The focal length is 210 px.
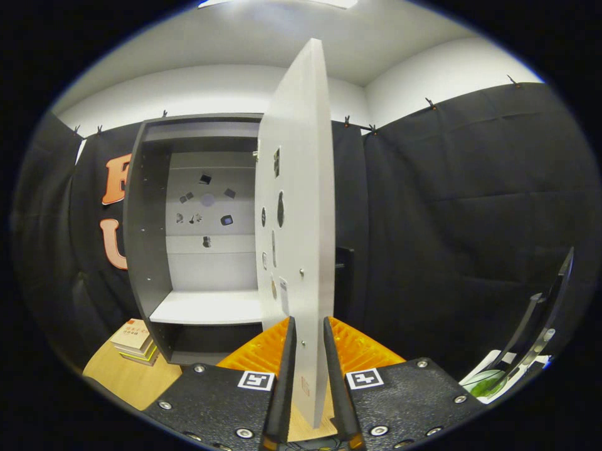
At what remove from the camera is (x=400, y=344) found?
0.887 m

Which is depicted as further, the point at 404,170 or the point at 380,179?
the point at 380,179

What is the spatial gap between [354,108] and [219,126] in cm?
140.4

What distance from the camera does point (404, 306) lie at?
3.021 feet

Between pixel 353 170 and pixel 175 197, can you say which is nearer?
pixel 175 197

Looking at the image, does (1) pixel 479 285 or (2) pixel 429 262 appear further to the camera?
(2) pixel 429 262

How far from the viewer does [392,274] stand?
102.1 cm

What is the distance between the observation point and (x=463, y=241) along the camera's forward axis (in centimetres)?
67.9

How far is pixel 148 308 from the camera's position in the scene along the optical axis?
41.9cm

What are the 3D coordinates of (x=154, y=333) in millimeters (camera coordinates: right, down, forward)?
(-435, 352, 401)

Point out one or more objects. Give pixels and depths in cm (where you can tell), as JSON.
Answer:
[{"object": "white shelf", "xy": [210, 308], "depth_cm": 52.9}, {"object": "wooden floor", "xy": [122, 376]}, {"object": "shoe cabinet", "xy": [150, 251], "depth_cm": 52.0}]

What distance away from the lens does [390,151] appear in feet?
3.403

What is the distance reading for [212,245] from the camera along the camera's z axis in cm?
74.5

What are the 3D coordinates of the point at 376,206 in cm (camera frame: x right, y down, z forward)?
(43.9, -13.1, 114.0)

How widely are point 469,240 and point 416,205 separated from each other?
0.348 m

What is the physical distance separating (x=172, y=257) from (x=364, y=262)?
1002 mm

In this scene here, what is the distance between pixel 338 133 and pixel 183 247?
3.672 feet

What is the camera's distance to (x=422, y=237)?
87.6 centimetres
